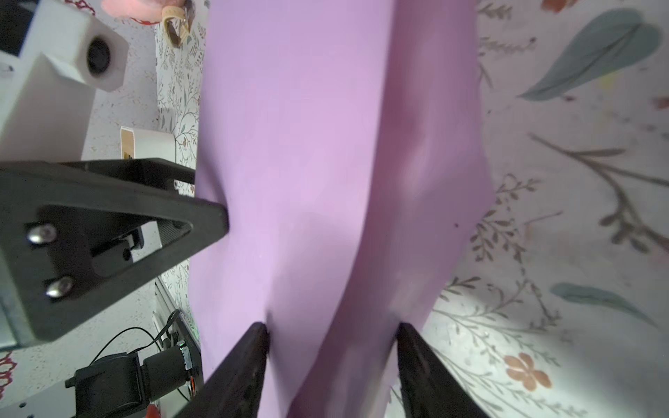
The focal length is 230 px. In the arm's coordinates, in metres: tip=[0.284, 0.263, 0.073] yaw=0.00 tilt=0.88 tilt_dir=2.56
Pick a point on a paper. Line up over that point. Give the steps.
Paper: at (307, 145)
Where the gripper would land: (401, 293)
Error right in the picture ≈ 0.016 m (measured in the arm's xy plane; from this camera angle, the point appears left of the landing spot)
Error up in the picture ≈ 0.066 m
Picture right, in the arm's axes = (cos(yaw), sin(yaw)) = (cos(0.00), sin(0.00)) = (1.000, 0.000)
Picture up, in the arm's axes = (-sin(yaw), cos(yaw)) = (0.000, 1.000)
Move = error right × picture right + error up × picture up = 0.016 × (1.000, 0.000) + 0.066 × (0.000, 1.000) = (0.016, 0.066) m
Target = tip + move = (0.284, 0.263) + (0.016, 0.066) = (0.300, 0.329) m
Distance to move = √(0.016² + 0.066²) = 0.068 m
Lined up already (within 0.02 m)? 0.068 ≥ 0.02, so no
